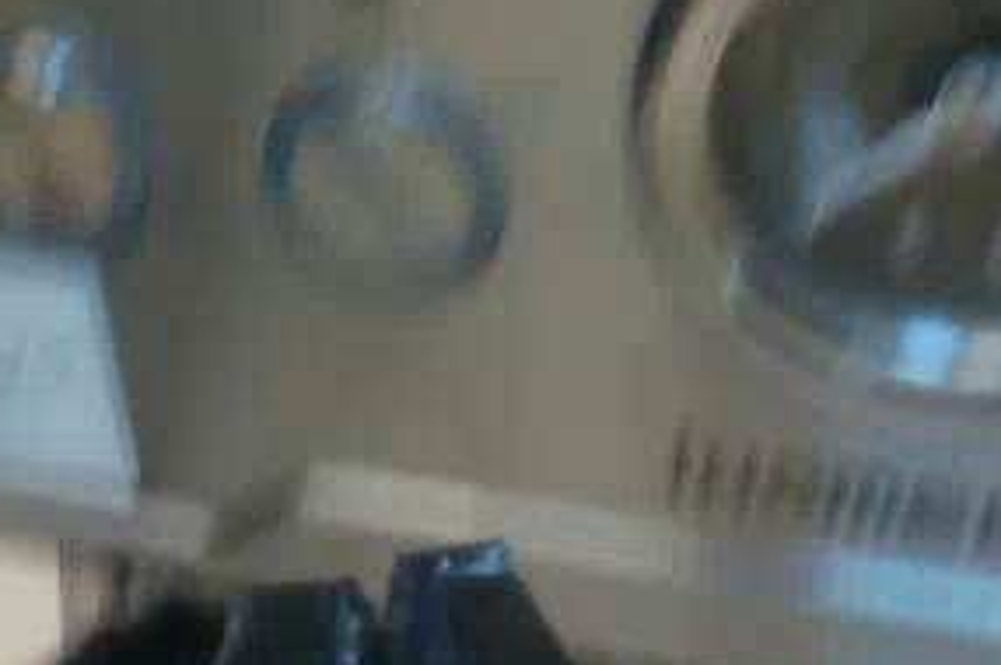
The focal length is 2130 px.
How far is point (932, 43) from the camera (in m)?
0.152
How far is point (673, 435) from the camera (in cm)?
17.7
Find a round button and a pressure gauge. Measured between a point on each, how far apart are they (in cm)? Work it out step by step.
Round button: pixel (386, 176), depth ≈ 17.1 cm
Pressure gauge: pixel (992, 131), depth ≈ 15.4 cm
Gap in the image plane ≈ 4.4 cm
Depth gap = 17.1 - 15.4 = 1.7 cm
Distance = √(gap in the image plane² + depth gap²) = √(4.4² + 1.7²) = 4.7 cm
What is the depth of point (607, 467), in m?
0.181
